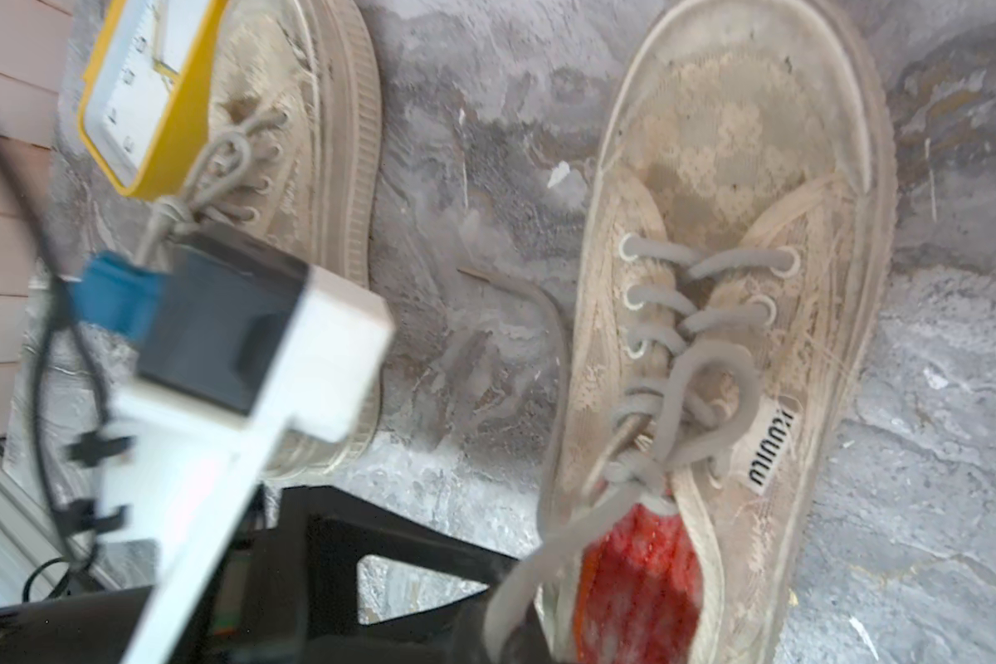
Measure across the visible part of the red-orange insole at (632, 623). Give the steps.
True size ~ 3.3 cm
Edges: (575, 611), (691, 637)
Size in the image = sqrt((691 - 575)**2 + (637 - 611)**2) = 119 px
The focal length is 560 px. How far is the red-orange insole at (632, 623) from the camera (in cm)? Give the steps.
Depth = focal length * true size / size in the image = 560 * 3.3 / 119 = 15.5 cm
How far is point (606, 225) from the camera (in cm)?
19.5
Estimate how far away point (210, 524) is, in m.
0.116
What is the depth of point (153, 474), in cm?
12.6
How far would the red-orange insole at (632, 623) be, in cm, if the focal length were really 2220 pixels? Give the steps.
Depth = focal length * true size / size in the image = 2220 * 3.3 / 119 = 61.6 cm
